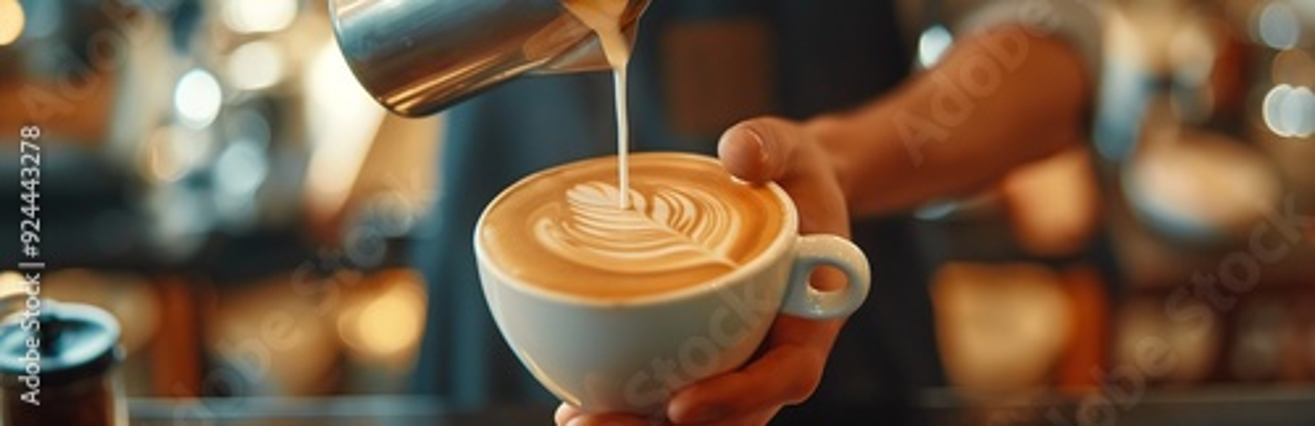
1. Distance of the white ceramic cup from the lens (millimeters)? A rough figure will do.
858 millimetres.
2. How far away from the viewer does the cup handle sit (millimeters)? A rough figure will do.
895 millimetres.
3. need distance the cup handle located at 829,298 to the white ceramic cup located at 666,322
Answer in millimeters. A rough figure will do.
69 millimetres.
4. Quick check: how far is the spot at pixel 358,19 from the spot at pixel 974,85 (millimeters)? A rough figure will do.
466 millimetres.
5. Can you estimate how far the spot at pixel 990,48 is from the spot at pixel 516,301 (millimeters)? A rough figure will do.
519 millimetres.
